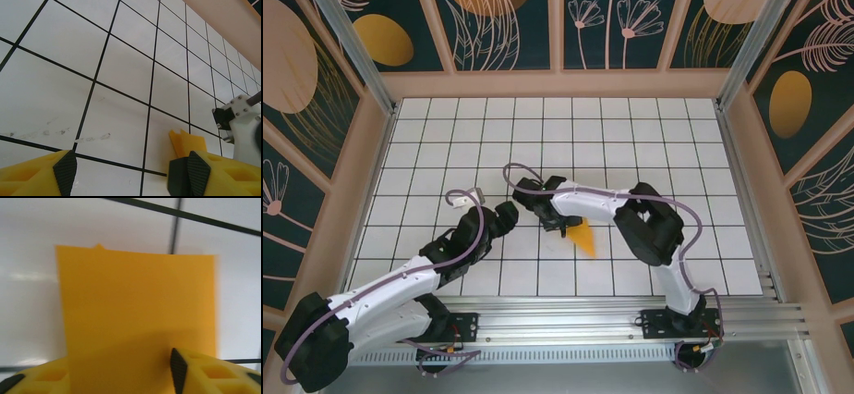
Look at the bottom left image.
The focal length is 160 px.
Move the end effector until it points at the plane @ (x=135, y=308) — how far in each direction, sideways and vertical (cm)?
Right by 0.1 centimetres, then up by 2.3 centimetres
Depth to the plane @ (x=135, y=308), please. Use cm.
9.7 centimetres
